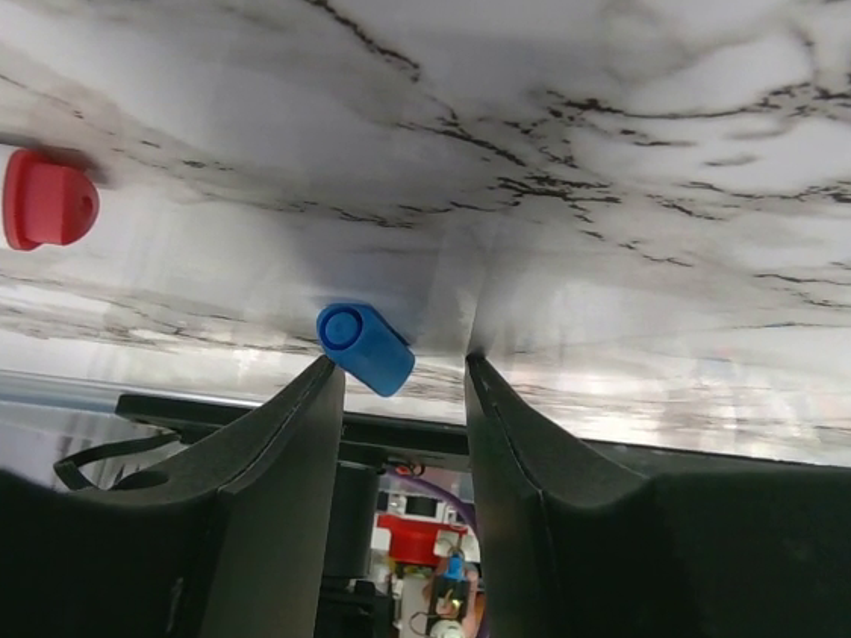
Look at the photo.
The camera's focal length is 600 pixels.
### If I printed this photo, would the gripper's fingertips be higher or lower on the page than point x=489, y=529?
higher

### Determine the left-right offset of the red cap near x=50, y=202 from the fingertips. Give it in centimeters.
4.2 centimeters left

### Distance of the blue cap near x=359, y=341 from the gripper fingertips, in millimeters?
about 34 millimeters

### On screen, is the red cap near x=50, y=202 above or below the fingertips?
above

